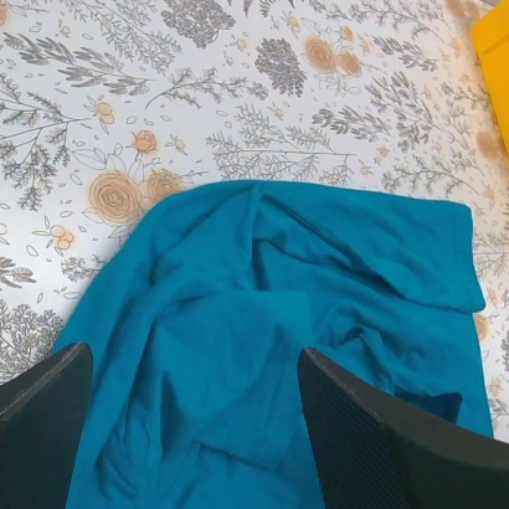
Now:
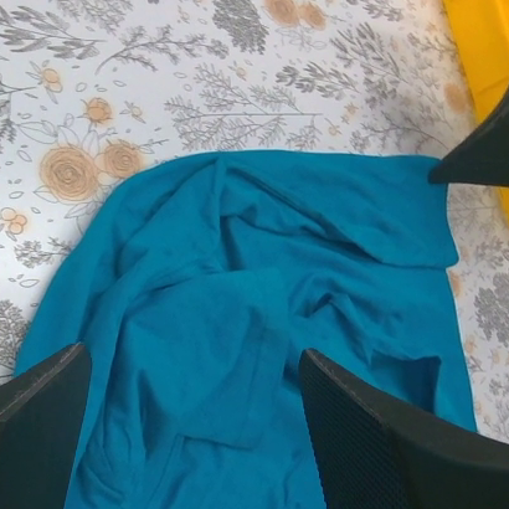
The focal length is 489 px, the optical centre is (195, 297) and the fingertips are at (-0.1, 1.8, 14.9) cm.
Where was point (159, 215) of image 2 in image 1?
[195, 233]
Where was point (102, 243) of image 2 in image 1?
[139, 255]
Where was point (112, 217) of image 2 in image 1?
[150, 231]
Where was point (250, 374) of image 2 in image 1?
[271, 392]
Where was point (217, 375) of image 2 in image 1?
[238, 387]
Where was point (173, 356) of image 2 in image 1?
[197, 363]
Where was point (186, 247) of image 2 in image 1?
[218, 264]
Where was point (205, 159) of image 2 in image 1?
[242, 185]
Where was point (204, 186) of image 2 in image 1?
[239, 209]
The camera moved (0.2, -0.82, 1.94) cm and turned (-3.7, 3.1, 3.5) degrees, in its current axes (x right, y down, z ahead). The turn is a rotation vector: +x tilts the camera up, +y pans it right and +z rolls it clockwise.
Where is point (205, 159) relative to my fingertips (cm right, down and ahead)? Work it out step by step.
Same point in image 1: (242, 185)
Lens distortion: small
With the camera's turn undone = (242, 185) rotated by (3.7, -3.1, -3.5) degrees = (208, 150)
Shift in y = 150 - 159 = -9 px, too small to triangulate
Depth by eye ~ 37.0 cm
Right of the camera = (x - centre x) * depth / focal length = (205 - 195) * 37.0 / 489 = 0.8 cm
Down from the camera = (y - centre y) * depth / focal length = (159 - 297) * 37.0 / 489 = -10.4 cm
From the fingertips = (right, down, depth) - fingertips = (0.8, -10.4, 37.0) - (-0.1, 1.8, 14.9) = (0.9, -12.2, 22.1) cm
Between the fingers? no
